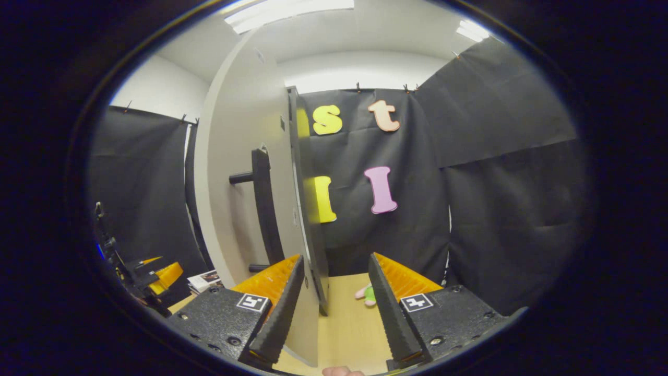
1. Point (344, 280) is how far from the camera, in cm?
94
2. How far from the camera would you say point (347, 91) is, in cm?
109
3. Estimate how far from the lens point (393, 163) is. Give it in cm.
102
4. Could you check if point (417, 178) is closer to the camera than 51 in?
Yes.
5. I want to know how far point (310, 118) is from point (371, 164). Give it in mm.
577
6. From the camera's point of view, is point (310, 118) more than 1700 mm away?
No.
